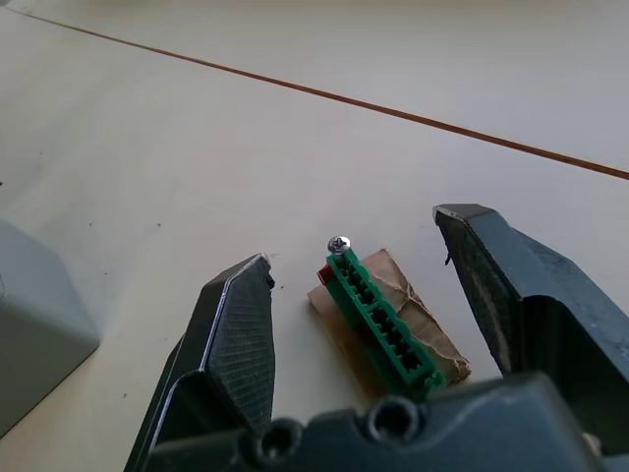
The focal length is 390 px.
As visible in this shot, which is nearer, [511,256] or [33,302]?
[511,256]

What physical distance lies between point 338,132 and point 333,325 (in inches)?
3.11

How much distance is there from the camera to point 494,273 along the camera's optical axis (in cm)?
6.9

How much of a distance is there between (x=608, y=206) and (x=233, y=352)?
11.7cm

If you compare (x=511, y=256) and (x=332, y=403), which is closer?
(x=511, y=256)

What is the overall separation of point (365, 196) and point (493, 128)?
0.06 metres

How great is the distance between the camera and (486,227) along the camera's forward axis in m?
0.08

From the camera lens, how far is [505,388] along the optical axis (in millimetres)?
52

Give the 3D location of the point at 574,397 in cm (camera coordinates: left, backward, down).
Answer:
(-4.2, -6.1, 2.7)

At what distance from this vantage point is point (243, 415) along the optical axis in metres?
0.07

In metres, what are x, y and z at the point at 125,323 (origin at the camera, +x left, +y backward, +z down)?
(0.061, -0.124, 0.030)

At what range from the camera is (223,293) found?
3.10 inches

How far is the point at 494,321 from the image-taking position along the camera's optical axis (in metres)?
0.08

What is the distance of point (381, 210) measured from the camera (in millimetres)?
125

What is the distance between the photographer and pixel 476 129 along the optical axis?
0.467ft

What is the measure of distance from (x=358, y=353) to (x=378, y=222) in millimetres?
42
